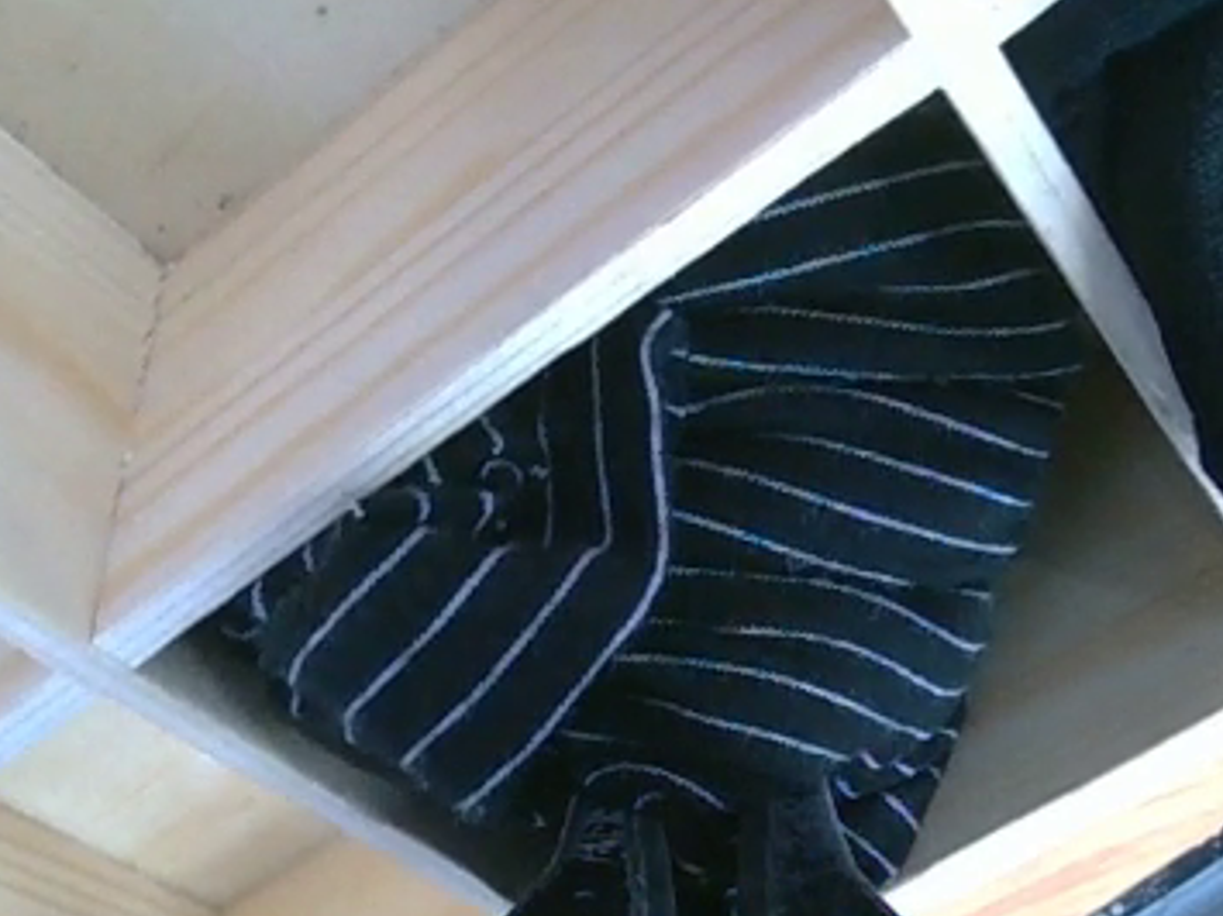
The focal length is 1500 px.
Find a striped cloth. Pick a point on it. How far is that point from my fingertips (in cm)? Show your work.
Where the fingertips would meet: pixel (712, 764), depth ≈ 14.9 cm
Striped cloth: pixel (652, 607), depth ≈ 12.4 cm
Forward = object depth - fingertip depth = 12.4 - 14.9 = -2.5 cm
Right of the fingertips ≈ -0.5 cm
Down from the fingertips ≈ -1.6 cm
Total distance = √(forward² + right² + down²) = √((-2.5)² + (-0.5)² + (-1.6)²) = 3.0 cm
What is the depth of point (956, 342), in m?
0.119
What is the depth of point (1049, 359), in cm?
12.2
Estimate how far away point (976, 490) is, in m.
0.124
